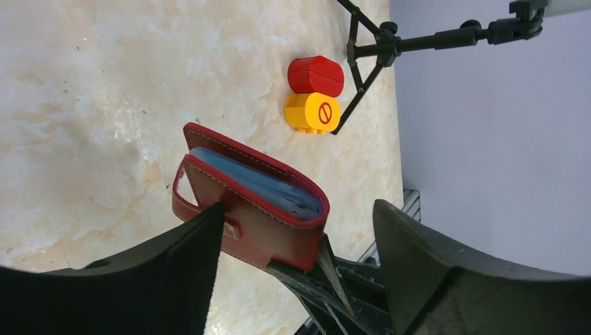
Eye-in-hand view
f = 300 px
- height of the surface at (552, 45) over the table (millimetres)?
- 206 millimeters
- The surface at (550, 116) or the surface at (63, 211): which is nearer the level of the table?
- the surface at (63, 211)
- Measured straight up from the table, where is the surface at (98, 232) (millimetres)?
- 0 millimeters
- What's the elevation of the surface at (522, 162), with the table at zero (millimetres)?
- 186 millimeters
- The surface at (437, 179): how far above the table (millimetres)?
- 46 millimeters
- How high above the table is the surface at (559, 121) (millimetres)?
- 225 millimeters
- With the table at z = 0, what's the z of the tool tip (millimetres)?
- 144 millimeters
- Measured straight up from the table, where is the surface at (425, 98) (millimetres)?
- 31 millimeters
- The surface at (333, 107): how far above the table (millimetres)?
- 32 millimeters
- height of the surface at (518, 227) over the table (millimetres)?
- 189 millimeters
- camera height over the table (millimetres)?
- 240 millimeters
